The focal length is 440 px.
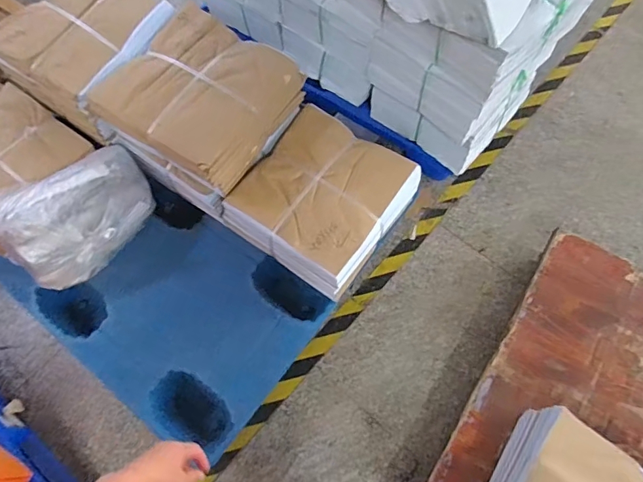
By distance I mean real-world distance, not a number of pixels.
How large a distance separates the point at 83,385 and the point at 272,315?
2.024 ft

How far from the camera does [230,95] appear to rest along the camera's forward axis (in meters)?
1.146

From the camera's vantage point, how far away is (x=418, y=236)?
1498 millimetres

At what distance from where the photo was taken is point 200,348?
122.3 centimetres

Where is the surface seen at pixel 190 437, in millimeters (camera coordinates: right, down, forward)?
(-350, 524, 1161)

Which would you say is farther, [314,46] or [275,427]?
[314,46]

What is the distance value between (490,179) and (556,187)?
22.8 centimetres

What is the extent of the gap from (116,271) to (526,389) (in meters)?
1.189

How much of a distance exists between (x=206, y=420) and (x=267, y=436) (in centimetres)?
18.4

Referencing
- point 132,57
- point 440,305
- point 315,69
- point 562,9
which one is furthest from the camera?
point 315,69

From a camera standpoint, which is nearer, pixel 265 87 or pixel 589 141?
pixel 265 87

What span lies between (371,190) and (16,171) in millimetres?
1072

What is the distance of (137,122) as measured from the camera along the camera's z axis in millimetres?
1177

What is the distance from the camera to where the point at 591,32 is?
191.0cm

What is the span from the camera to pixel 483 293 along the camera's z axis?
141.1 cm

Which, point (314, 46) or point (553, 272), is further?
point (314, 46)

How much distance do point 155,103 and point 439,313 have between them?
1.033 m

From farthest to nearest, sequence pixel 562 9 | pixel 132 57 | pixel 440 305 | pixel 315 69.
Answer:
1. pixel 315 69
2. pixel 440 305
3. pixel 132 57
4. pixel 562 9

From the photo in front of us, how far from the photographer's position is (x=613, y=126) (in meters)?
1.683

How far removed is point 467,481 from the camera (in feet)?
3.479

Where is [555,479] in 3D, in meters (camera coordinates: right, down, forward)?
(0.469, 0.479, 0.892)

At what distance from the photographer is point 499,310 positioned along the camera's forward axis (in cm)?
138.3

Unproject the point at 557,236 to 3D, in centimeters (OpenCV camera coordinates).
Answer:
(70.5, -1.2, 133.3)
